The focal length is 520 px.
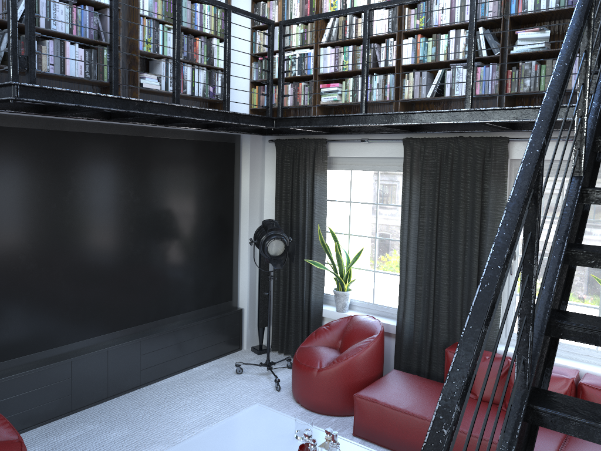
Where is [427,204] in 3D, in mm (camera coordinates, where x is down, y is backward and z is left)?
(0, -4660, -1139)

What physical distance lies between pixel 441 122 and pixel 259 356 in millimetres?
3379

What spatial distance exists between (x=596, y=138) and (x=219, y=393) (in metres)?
3.98

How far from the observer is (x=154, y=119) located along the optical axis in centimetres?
465

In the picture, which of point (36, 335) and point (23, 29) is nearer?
point (23, 29)

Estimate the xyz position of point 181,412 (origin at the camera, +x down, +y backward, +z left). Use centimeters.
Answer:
(176, -439, 100)

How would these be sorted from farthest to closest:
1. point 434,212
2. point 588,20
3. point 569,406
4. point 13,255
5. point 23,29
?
point 434,212 → point 13,255 → point 23,29 → point 588,20 → point 569,406

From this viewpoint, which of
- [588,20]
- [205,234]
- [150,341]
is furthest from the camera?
[205,234]

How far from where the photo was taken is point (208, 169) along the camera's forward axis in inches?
214

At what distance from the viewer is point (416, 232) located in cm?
474

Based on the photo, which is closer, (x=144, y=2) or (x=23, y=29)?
(x=23, y=29)

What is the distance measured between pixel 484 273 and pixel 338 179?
450 cm

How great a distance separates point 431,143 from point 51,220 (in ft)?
10.7

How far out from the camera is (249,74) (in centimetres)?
564

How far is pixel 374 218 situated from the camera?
527cm

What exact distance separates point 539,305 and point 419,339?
350 centimetres

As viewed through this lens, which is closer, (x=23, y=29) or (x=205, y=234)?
(x=23, y=29)

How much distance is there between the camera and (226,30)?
4.10 meters

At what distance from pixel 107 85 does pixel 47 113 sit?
521mm

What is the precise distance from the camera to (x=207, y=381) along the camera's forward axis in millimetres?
5029

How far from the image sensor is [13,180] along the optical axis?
3.89 m

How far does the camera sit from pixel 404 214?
481cm

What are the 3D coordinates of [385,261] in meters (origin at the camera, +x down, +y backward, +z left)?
(0.57, -5.22, -0.86)
